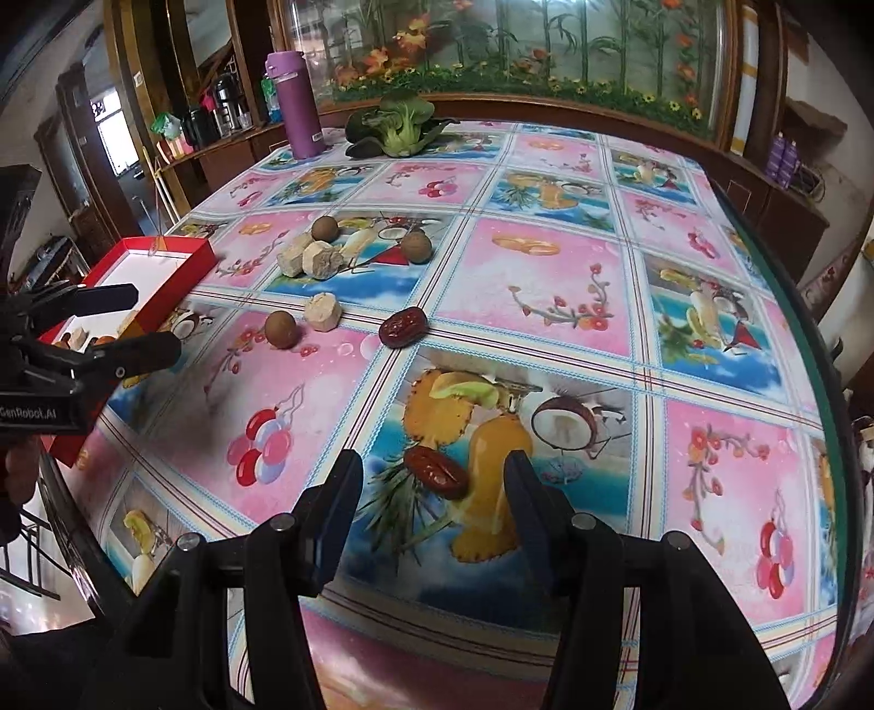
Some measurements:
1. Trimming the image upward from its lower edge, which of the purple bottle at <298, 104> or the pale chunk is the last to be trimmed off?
the purple bottle
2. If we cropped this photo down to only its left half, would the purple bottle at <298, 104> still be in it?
yes
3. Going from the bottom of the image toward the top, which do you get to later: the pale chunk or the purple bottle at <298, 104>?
the purple bottle
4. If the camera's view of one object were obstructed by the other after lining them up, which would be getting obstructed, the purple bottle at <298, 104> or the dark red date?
the purple bottle
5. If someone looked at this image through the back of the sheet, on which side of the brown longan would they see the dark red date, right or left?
left
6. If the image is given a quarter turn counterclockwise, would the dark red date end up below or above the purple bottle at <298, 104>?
above
